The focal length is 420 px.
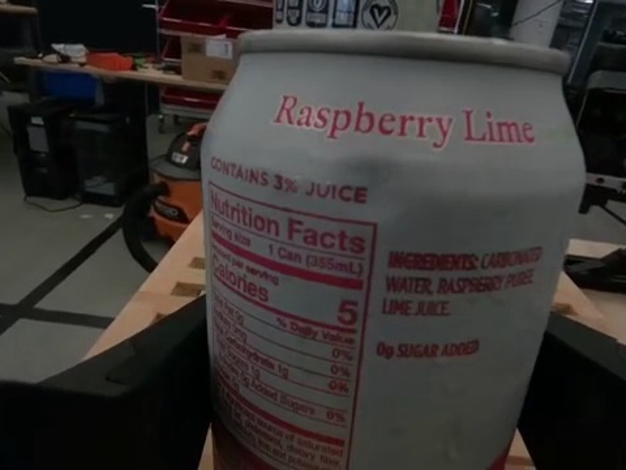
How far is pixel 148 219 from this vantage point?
7.227 feet

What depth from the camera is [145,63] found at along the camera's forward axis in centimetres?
262.4

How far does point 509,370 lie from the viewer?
2.75 inches

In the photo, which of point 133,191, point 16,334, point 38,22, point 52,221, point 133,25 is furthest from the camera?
point 133,25

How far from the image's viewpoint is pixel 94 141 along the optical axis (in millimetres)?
2418

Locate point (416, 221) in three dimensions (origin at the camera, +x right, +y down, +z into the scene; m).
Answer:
(0.014, -0.002, 0.056)

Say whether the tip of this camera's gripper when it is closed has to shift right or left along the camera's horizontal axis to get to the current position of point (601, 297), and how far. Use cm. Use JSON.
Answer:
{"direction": "right", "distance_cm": 40.6}

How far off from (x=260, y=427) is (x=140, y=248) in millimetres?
1927

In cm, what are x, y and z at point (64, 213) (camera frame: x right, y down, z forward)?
(-140.7, -12.1, 243.2)

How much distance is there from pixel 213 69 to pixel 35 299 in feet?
4.765

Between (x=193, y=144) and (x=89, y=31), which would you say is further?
(x=89, y=31)

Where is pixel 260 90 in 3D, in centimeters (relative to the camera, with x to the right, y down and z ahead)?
(-0.8, -2.1, 6.3)

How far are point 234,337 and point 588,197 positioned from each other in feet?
1.359

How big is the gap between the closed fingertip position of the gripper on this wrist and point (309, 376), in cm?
4.5

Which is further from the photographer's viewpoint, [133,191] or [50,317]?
[133,191]

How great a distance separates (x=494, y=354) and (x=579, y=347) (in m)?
0.018

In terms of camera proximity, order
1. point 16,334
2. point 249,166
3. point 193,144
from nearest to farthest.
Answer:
point 249,166 → point 16,334 → point 193,144

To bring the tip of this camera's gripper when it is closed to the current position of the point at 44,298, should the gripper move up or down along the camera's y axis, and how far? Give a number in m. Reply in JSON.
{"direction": "down", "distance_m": 0.237}

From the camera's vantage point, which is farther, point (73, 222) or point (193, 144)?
point (73, 222)

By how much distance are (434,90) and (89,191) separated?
9.438 ft

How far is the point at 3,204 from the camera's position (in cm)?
243.4

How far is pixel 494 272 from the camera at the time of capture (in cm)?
6.0

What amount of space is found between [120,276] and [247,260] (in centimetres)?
207.2

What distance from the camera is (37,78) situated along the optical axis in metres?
2.649

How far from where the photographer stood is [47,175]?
2.494 m

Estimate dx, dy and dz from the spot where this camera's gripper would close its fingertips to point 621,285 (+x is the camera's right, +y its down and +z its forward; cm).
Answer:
(44.8, 5.5, 50.0)

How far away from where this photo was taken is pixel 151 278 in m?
0.220
